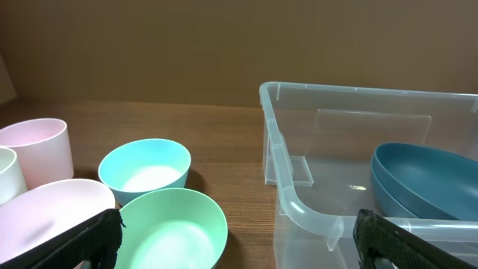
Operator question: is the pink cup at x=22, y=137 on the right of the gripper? no
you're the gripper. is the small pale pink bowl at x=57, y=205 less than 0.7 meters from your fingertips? yes
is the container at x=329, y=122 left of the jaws no
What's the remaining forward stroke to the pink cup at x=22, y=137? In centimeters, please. 22 centimeters
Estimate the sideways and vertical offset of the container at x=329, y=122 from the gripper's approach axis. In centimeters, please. right: 15 centimeters, down: 8 centimeters
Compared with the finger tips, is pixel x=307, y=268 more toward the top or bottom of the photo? bottom
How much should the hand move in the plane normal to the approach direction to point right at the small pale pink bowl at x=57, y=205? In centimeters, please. left: 22 centimeters, down: 13 centimeters
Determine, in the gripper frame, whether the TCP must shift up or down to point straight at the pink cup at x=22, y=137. down
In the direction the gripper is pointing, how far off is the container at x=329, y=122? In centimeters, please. 29 centimeters
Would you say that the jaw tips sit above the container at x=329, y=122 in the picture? no
